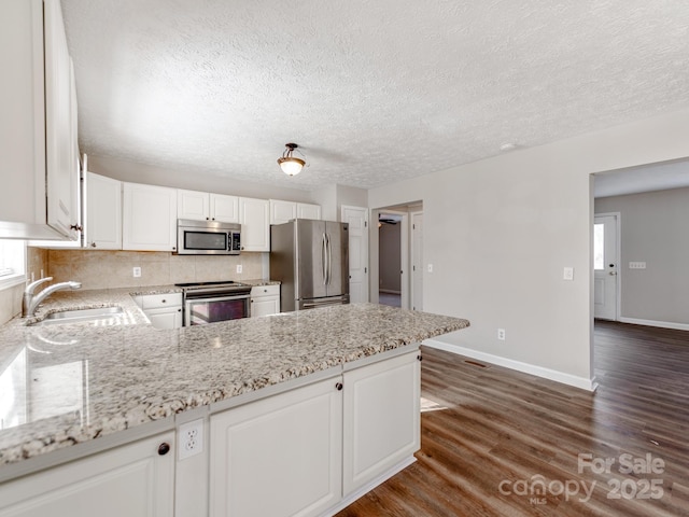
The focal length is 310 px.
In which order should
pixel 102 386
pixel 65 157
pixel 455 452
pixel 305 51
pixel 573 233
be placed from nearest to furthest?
pixel 102 386
pixel 65 157
pixel 305 51
pixel 455 452
pixel 573 233

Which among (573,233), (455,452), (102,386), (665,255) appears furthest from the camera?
(665,255)

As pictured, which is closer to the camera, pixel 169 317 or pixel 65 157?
pixel 65 157

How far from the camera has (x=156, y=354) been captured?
46.4 inches

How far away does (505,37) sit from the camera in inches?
63.4

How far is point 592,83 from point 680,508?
8.02 ft

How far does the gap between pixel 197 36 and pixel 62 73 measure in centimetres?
69

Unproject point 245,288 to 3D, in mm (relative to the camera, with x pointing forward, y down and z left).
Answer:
(3871, 364, 1211)

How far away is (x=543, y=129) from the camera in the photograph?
282 cm

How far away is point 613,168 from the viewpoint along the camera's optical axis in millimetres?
2773

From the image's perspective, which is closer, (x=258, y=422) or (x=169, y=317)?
(x=258, y=422)

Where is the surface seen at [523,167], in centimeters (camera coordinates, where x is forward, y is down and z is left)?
(337, -97, -192)

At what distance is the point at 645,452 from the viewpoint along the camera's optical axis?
2.02 meters

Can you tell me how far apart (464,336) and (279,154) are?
3071 millimetres

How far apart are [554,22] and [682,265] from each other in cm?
593

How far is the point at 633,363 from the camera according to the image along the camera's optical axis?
363 centimetres

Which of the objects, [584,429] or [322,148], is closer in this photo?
[584,429]

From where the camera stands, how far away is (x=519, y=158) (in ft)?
11.1

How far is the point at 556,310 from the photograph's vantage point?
10.4 ft

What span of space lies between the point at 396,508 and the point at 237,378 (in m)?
1.27

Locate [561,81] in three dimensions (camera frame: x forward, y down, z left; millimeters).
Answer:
(2014, -1132, -1387)

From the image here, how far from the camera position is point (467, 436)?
223 cm

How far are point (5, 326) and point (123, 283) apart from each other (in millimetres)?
1966
